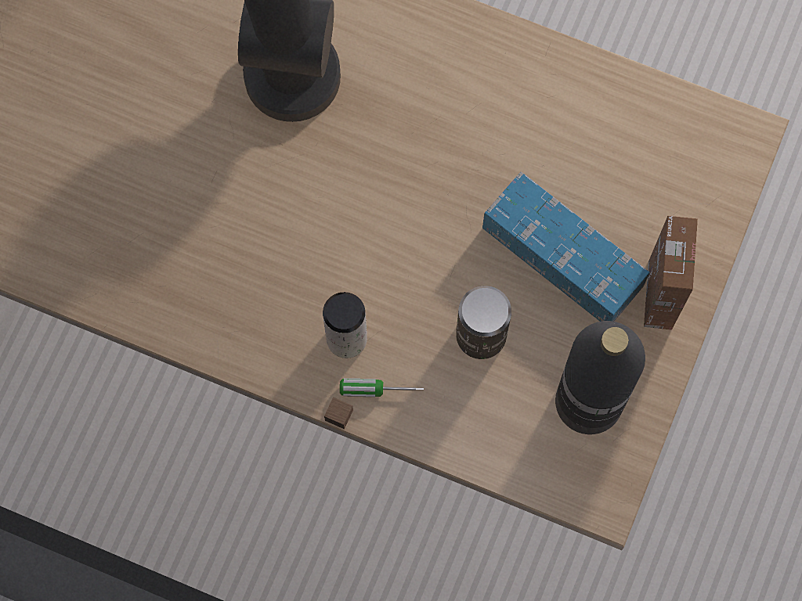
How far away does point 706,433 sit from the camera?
3413 mm

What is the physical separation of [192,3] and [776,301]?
134.4 centimetres

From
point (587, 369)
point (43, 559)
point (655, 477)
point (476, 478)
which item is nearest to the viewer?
point (43, 559)

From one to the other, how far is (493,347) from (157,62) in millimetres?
613

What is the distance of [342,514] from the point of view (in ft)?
11.065

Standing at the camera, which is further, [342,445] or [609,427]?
[342,445]

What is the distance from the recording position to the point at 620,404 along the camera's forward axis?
7.683 ft

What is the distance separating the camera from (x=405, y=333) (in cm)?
251.1

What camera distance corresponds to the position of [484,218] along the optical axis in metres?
2.509

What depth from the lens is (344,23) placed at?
2632mm

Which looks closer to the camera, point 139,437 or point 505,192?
point 505,192

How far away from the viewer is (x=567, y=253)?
247.3 cm

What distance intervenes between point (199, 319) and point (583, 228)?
20.22 inches

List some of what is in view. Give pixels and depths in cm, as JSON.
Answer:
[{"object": "can", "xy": [345, 325], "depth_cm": 237.5}, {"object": "screwdriver", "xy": [367, 387], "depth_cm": 246.7}]

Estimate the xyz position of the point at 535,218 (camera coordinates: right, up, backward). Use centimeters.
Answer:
(17.4, 10.6, -248.6)

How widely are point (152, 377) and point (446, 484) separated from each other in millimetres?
558

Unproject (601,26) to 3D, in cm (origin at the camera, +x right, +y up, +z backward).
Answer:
(37.9, 51.6, -362.8)

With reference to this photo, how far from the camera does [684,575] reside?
131.64 inches
